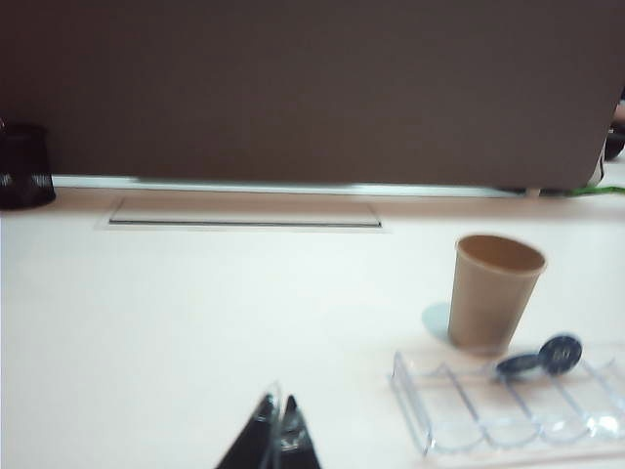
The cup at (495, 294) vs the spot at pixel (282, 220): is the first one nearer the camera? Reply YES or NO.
YES.
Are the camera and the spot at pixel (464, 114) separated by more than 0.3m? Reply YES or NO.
YES.
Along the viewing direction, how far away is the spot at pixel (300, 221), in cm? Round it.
64cm.
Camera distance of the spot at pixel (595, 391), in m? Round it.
0.36m.
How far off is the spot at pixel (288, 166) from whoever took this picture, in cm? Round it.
71cm.
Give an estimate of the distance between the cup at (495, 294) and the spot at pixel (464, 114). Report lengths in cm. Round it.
43cm.
